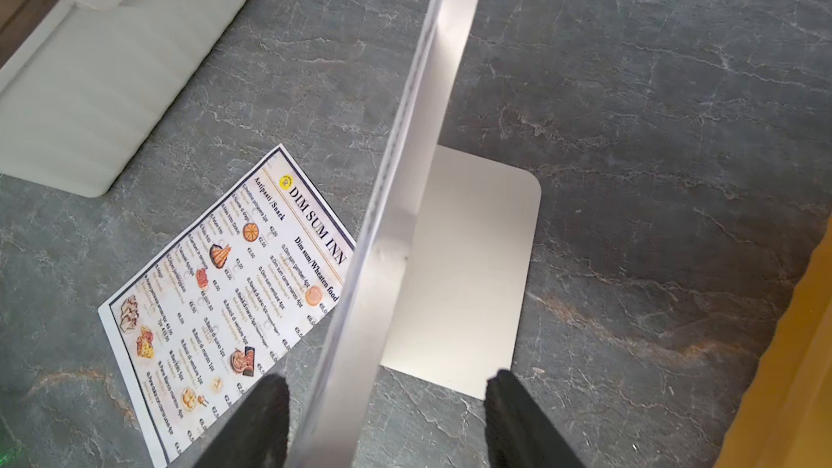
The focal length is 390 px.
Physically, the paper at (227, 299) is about 21.0 cm in length.
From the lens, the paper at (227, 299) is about 31.6 cm away.
